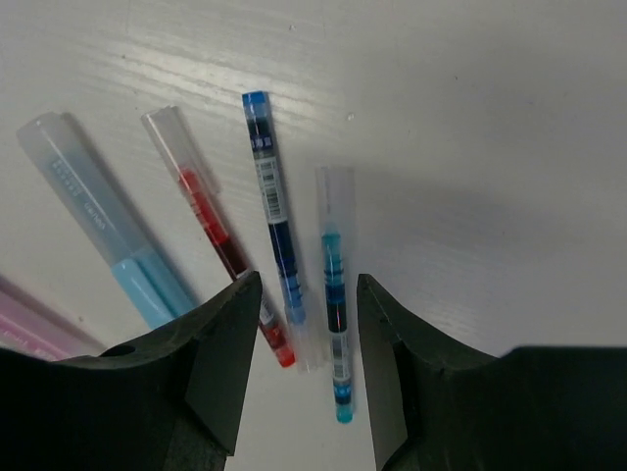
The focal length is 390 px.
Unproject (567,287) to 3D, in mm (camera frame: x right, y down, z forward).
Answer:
(119, 26, 184)

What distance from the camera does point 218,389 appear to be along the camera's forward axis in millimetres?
93

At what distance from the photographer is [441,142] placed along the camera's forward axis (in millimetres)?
168

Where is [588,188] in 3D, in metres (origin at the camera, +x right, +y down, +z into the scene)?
(0.118, -0.019, 0.169)

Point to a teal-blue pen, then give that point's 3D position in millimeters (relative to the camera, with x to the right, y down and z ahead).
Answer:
[333,285], at (5, 25, 187)

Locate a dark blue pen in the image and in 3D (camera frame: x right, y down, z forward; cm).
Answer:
(274, 210), at (-2.2, -1.0, 17.8)

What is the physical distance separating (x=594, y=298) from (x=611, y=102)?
0.299ft

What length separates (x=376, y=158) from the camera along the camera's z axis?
17.3 cm

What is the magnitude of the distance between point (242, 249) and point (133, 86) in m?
0.09

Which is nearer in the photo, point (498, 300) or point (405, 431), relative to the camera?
point (405, 431)

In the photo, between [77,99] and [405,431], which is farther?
[77,99]

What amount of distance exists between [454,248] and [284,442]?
0.504 feet

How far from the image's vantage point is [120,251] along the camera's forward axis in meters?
0.18

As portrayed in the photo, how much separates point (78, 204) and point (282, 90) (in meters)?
0.11

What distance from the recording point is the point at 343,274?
19.2cm

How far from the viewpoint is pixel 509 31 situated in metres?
0.15

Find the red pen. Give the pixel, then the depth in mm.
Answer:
[211, 221], 184 mm

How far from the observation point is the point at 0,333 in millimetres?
204

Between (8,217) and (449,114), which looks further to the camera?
(8,217)

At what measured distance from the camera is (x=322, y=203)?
0.594 feet
